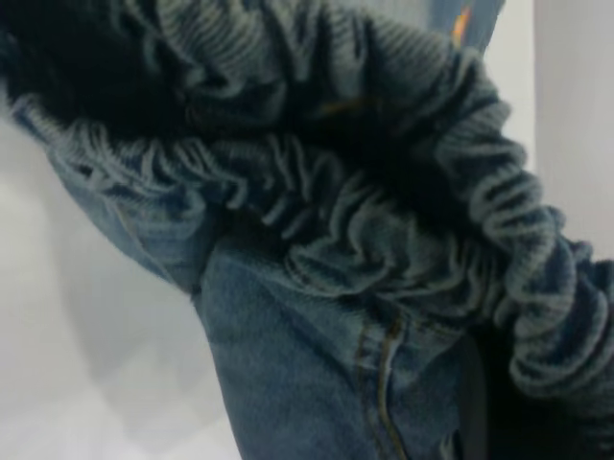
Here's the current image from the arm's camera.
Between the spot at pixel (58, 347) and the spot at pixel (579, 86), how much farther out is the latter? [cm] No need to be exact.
around 36 centimetres
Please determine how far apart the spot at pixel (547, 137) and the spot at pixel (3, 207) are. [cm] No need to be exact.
around 66 centimetres
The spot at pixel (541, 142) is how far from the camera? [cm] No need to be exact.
around 74 centimetres
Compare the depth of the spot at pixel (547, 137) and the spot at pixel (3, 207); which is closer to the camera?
the spot at pixel (3, 207)
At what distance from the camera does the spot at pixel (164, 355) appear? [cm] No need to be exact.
around 34 centimetres
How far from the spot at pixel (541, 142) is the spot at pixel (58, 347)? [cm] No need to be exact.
around 64 centimetres
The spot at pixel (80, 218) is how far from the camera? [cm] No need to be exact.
around 25 centimetres
